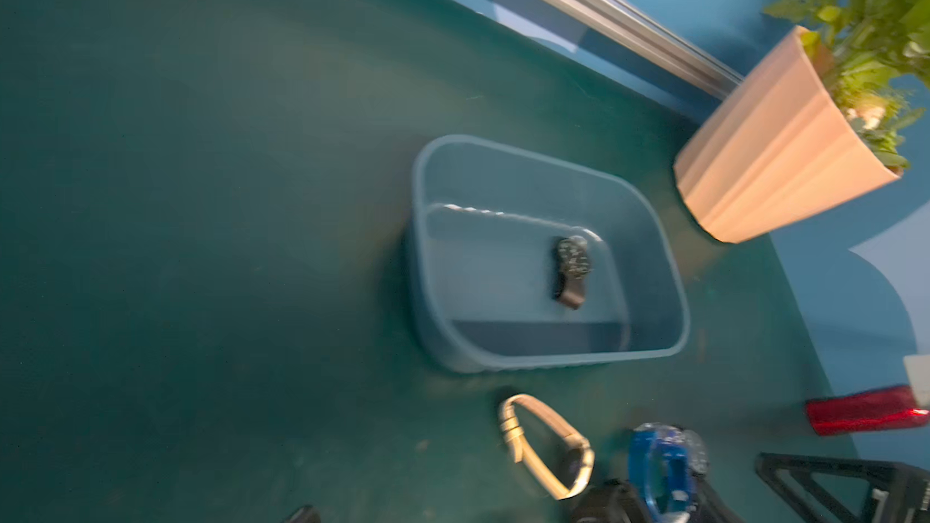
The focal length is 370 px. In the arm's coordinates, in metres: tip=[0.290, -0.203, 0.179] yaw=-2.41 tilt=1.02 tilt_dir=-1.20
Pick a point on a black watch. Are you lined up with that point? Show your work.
Black watch: at (571, 272)
Where the gripper would land, going straight down: (374, 488)
Offset right in the image ≈ 0.142 m
Offset up in the image ≈ 0.161 m
Image right, in the arm's axes = (cos(yaw), sin(yaw)) = (cos(-2.41), sin(-2.41)) = (-0.744, -0.668)
Image up, in the arm's axes = (-sin(yaw), cos(yaw)) = (0.668, -0.744)
Move = offset right * image right + offset up * image up = 0.142 * (-0.744, -0.668) + 0.161 * (0.668, -0.744) = (0.002, -0.215) m
Goal = tip + move = (0.290, -0.203) + (0.002, -0.215) = (0.292, -0.418) m
Distance to move = sqrt(0.002^2 + (-0.215)^2) = 0.215 m
Lined up (within 0.02 m)? 0.215 >= 0.02, so no
